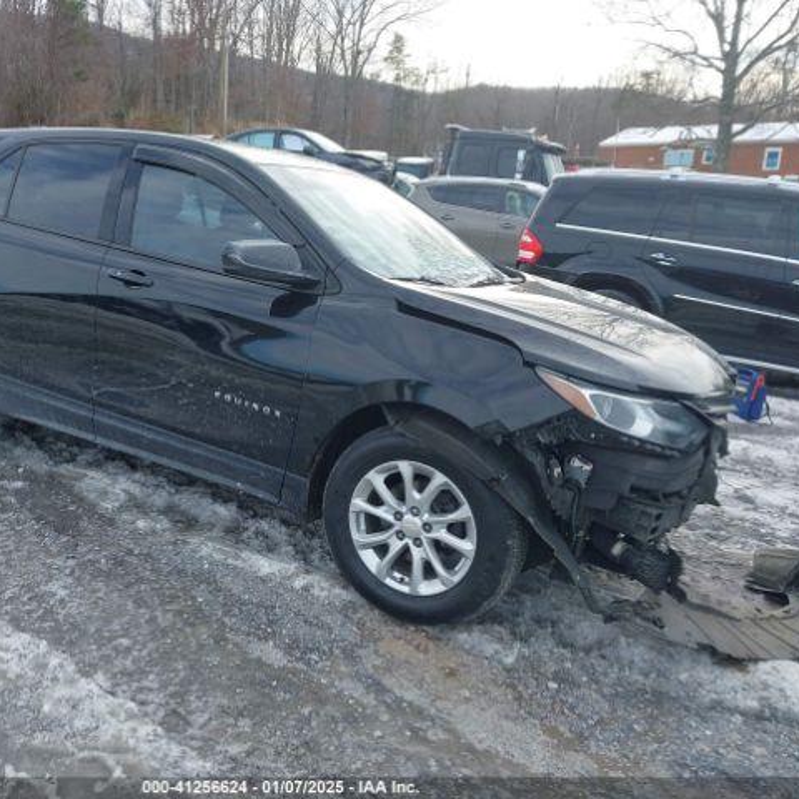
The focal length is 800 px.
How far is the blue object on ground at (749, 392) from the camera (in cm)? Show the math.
Endpoints: (750, 369), (750, 422)
Real size ≈ 37.7 cm
Size in the image = 422 - 369 = 53 px
Depth = focal length * real size / size in the image = 800 * 37.7 / 53 = 569.1 cm
